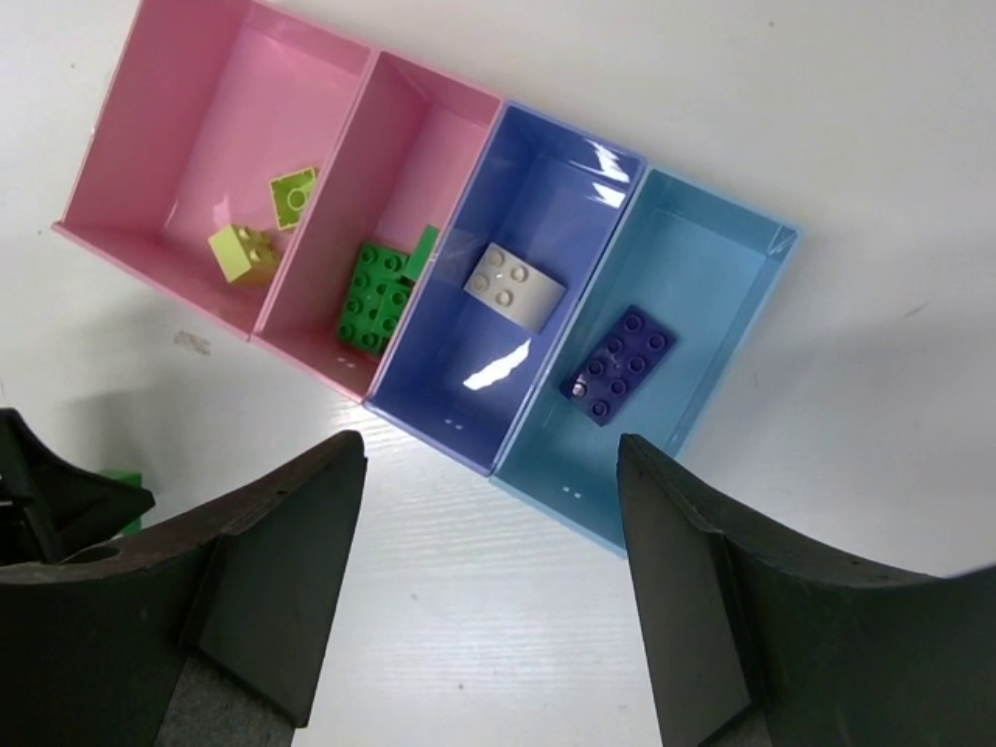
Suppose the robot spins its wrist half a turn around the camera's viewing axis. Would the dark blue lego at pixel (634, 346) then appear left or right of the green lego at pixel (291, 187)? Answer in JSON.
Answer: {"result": "left"}
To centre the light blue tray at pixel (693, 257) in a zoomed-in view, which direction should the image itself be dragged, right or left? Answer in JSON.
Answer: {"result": "left"}
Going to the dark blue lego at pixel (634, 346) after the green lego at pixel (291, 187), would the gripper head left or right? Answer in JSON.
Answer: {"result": "right"}
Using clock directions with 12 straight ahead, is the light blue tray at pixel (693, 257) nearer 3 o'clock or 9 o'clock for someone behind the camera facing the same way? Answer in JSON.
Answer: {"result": "3 o'clock"}
